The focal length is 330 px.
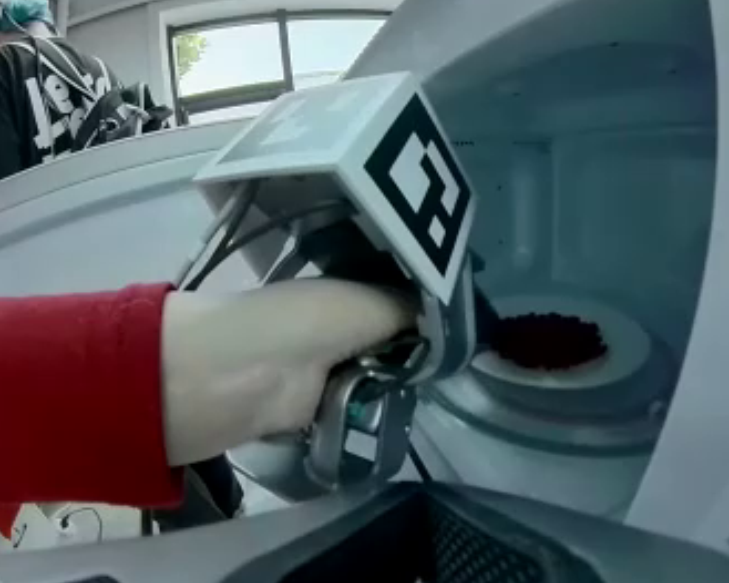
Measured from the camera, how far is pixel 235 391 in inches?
3.82

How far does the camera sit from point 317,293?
0.362 feet

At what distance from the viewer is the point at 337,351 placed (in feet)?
0.366

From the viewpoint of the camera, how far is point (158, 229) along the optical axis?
221 mm

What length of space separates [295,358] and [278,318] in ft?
0.045

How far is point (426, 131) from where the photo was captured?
10.1cm

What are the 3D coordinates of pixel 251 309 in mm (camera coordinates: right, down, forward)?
(-35, 5, 101)

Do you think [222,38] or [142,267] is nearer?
[142,267]

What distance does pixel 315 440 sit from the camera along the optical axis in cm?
11.7

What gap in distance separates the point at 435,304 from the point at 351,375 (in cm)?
4.0

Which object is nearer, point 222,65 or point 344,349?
point 344,349

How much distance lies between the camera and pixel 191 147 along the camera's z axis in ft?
0.703

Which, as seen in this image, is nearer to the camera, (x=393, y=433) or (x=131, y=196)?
(x=393, y=433)

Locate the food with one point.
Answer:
(546,342)

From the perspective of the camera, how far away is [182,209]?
224 mm

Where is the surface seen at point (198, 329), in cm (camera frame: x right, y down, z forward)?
(-4.9, 1.0, 9.4)

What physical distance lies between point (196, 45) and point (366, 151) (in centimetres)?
286.6

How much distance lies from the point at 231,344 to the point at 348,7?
2.887 metres
